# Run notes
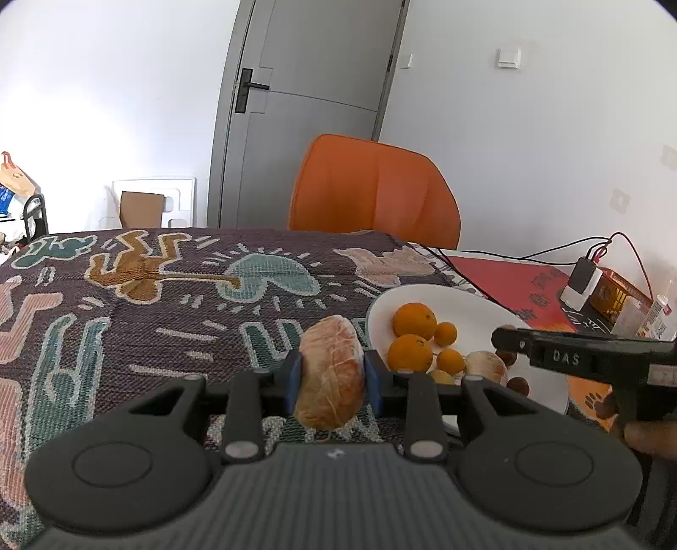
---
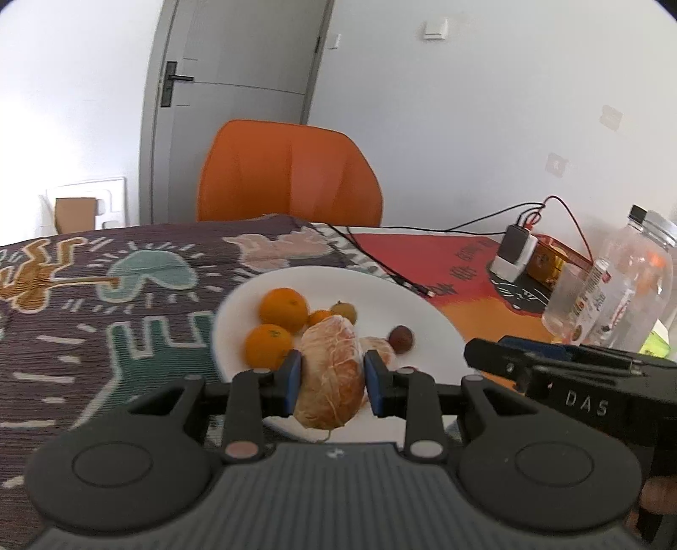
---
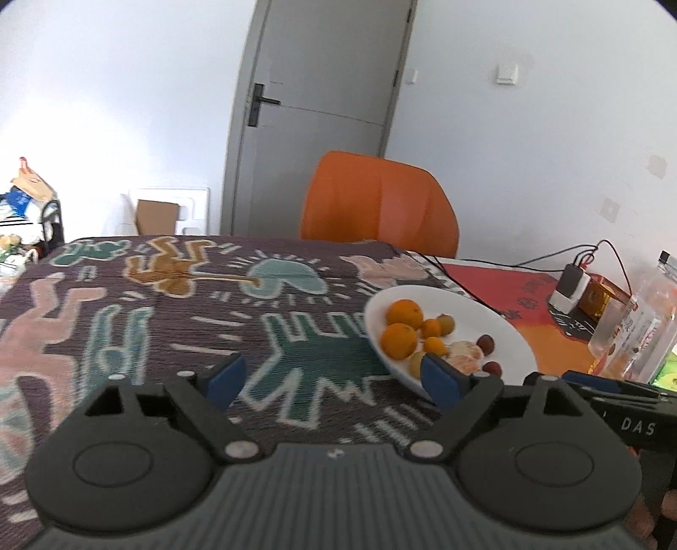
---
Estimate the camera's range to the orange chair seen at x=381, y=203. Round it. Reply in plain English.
That's 87 centimetres.

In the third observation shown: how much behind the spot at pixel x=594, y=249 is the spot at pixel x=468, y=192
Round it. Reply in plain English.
62 centimetres more distance.

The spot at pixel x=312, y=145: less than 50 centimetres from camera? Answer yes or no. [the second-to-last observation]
no

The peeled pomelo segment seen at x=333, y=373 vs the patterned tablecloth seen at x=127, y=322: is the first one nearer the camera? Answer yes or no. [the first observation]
yes

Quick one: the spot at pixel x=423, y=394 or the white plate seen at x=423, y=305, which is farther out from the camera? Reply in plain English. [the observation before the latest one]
The white plate seen at x=423, y=305.

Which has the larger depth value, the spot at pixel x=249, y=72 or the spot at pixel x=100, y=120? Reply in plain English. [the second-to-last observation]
The spot at pixel x=249, y=72 is further.

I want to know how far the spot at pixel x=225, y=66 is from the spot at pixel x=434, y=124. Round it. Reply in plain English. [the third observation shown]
Best guess: 109 centimetres.

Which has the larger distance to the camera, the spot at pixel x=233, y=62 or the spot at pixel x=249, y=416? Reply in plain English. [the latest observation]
I'd go with the spot at pixel x=233, y=62.

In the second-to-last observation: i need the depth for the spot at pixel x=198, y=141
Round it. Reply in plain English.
The spot at pixel x=198, y=141 sits about 137 centimetres away.

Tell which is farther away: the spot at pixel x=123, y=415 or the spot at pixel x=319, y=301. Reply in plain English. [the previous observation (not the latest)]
That's the spot at pixel x=319, y=301.

